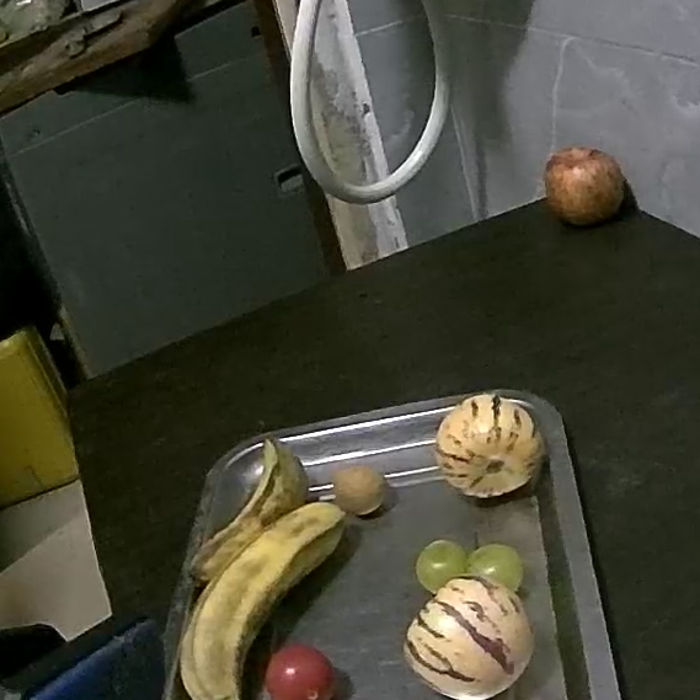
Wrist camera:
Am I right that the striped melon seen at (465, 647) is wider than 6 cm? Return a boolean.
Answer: false
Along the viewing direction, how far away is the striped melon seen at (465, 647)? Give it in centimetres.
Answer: approximately 35.3 cm
